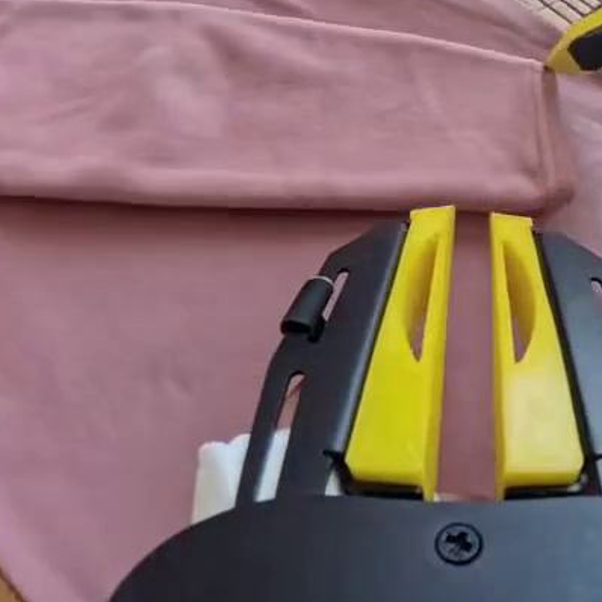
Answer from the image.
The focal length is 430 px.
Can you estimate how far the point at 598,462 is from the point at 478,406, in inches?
About 7.2 in, straight-line.
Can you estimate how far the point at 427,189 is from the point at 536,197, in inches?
About 3.0 in, straight-line.
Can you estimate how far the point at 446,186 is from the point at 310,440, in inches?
About 8.6 in, straight-line.
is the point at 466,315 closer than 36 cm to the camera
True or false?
True
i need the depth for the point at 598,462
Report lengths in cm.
Somewhere near 5.5 cm.
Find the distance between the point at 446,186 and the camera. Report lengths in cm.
Looks like 24.9 cm.
